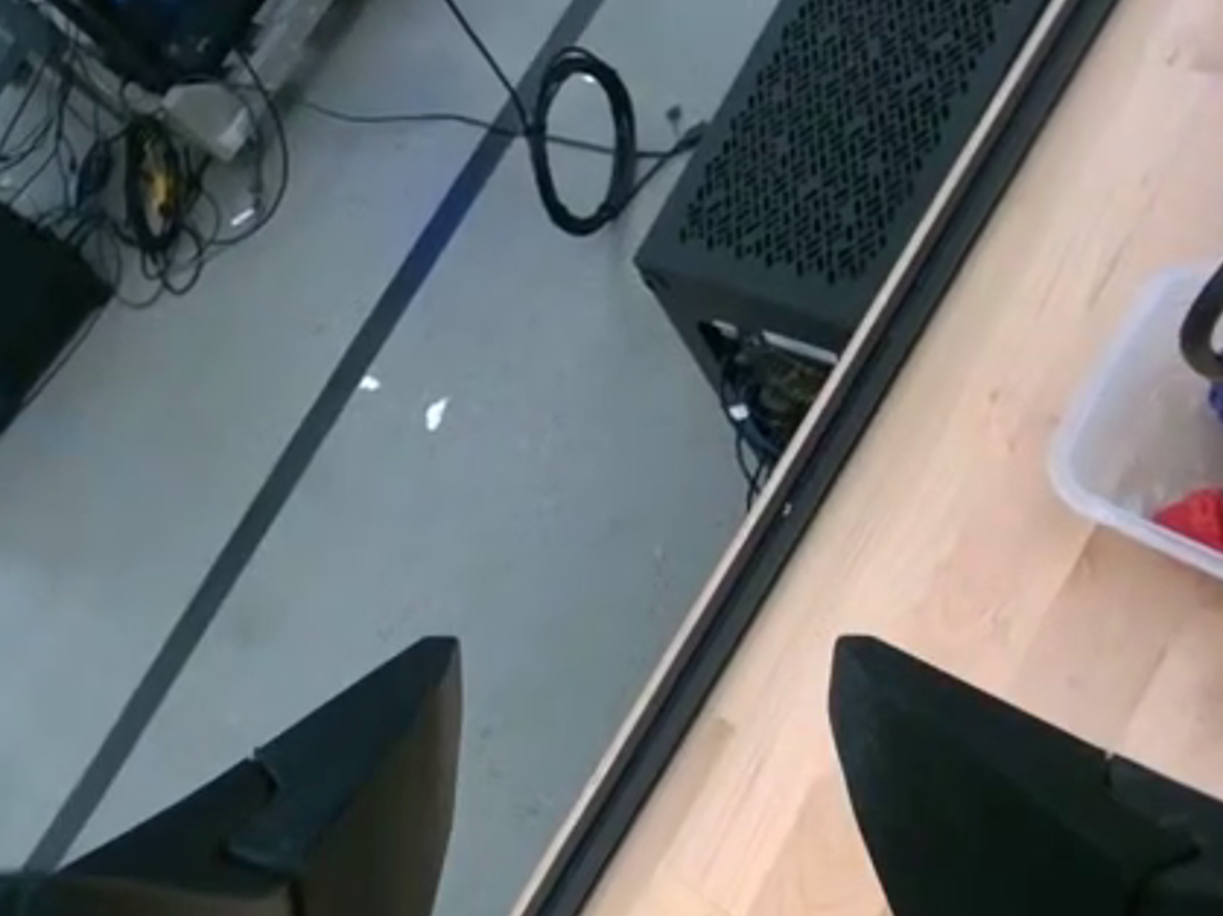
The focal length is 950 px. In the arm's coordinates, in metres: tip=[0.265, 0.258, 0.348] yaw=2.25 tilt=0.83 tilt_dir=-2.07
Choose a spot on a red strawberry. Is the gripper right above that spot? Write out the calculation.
Red strawberry: at (1198, 514)
Going straight down, the gripper lands at: (915, 859)
Error right in the picture ≈ 0.130 m
Error up in the picture ≈ 0.125 m
Picture right, in the arm's axes = (cos(yaw), sin(yaw)) = (cos(2.25), sin(2.25)) = (-0.628, 0.778)
Picture up, in the arm's axes = (-sin(yaw), cos(yaw)) = (-0.778, -0.628)
Move = error right × picture right + error up × picture up = 0.130 × (-0.628, 0.778) + 0.125 × (-0.778, -0.628) = (-0.179, 0.023) m
New position = tip + move = (0.265, 0.258) + (-0.179, 0.023) = (0.086, 0.281) m
Distance to move = √((-0.179)² + 0.023²) = 0.180 m
Lined up (within 0.02 m)? 0.180 ≥ 0.02, so no
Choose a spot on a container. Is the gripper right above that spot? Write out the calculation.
Container: at (1148, 450)
Going straight down, the gripper lands at: (915, 859)
Error right in the picture ≈ 0.124 m
Error up in the picture ≈ 0.168 m
Picture right, in the arm's axes = (cos(yaw), sin(yaw)) = (cos(2.25), sin(2.25)) = (-0.628, 0.778)
Picture up, in the arm's axes = (-sin(yaw), cos(yaw)) = (-0.778, -0.628)
Move = error right × picture right + error up × picture up = 0.124 × (-0.628, 0.778) + 0.168 × (-0.778, -0.628) = (-0.209, -0.009) m
New position = tip + move = (0.265, 0.258) + (-0.209, -0.009) = (0.056, 0.249) m
Distance to move = √((-0.209)² + (-0.009)²) = 0.209 m
Lined up (within 0.02 m)? 0.209 ≥ 0.02, so no
